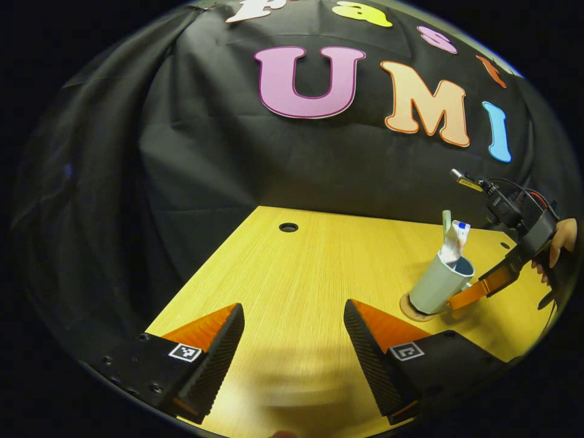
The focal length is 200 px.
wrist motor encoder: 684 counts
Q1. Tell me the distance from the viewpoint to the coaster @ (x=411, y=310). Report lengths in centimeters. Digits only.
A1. 24.6

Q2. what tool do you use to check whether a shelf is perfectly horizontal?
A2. a spirit level

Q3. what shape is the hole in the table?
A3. round

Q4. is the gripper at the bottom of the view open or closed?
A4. it's open, with a wide gap between its two fingers.

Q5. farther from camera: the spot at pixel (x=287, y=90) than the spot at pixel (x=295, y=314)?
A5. yep

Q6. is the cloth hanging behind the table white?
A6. no, the cloth is black.

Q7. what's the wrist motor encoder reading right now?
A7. the wrist motor encoder reads 684 counts.

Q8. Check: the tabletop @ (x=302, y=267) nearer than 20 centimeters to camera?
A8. nope

